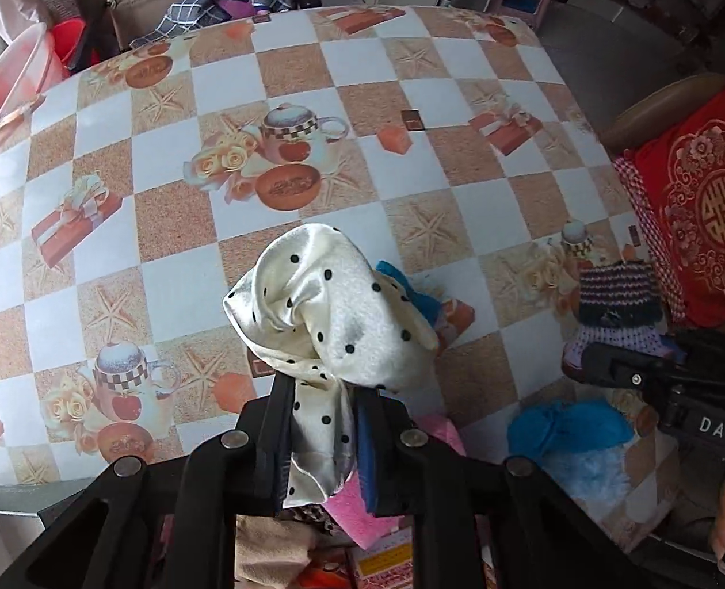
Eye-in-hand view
Operator: What's the camera depth reading for point (161,132)?
a) 25.4 centimeters
b) 101.6 centimeters
c) 12.7 centimeters
d) 50.8 centimeters
Robot: a
Operator: Is point (275,3) more in the foreground than point (362,297)?
a) No
b) Yes
Robot: a
Operator: distance point (275,3) and point (335,458)
a) 143.8 centimeters
b) 71.2 centimeters
c) 290.4 centimeters
Robot: b
Operator: Point (550,80) is further than point (373,393) by how much?
a) 15.9 centimeters
b) 9.6 centimeters
c) 26.3 centimeters
d) 5.8 centimeters
Robot: c
Operator: Could you check if point (332,459) is closer to the camera than 6.1 centimeters?
a) No
b) Yes
Robot: a
Operator: What's the range from the camera to point (335,458)?
a) 5.3 centimeters
b) 8.7 centimeters
Robot: b
Operator: What's the straight distance from point (373,393) over to point (332,459)?
Robot: 2.1 centimeters
